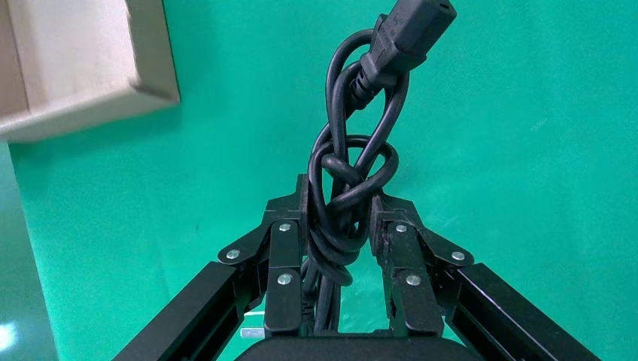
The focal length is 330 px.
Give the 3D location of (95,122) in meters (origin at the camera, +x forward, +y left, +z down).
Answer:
(0.301, 0.207, -0.057)

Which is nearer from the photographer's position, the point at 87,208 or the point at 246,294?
the point at 246,294

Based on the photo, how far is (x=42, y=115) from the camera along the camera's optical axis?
0.903 feet

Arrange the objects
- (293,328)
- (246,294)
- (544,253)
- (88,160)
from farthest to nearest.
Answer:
(88,160)
(544,253)
(246,294)
(293,328)

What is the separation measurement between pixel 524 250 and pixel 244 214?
223 millimetres

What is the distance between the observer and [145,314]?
319mm

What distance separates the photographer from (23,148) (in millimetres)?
326

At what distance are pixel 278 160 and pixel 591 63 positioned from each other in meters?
0.235

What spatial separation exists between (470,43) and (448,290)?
19.8 cm

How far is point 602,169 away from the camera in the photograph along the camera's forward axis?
0.745 feet

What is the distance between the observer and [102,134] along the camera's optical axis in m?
0.307

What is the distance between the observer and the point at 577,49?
0.223 meters

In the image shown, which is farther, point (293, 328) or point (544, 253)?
point (544, 253)

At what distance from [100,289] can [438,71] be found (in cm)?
37.2

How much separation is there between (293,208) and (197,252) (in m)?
0.200

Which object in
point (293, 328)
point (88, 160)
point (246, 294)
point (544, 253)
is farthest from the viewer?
point (88, 160)

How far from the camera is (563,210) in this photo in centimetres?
23.4

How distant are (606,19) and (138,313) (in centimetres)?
45.3

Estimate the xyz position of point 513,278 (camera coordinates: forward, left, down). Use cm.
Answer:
(24.6, -14.7, 7.1)

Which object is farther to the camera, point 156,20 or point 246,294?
point 156,20

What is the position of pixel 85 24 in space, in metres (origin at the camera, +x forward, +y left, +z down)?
(0.299, 0.216, -0.148)

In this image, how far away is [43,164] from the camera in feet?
1.061

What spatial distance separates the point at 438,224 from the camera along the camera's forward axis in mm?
253
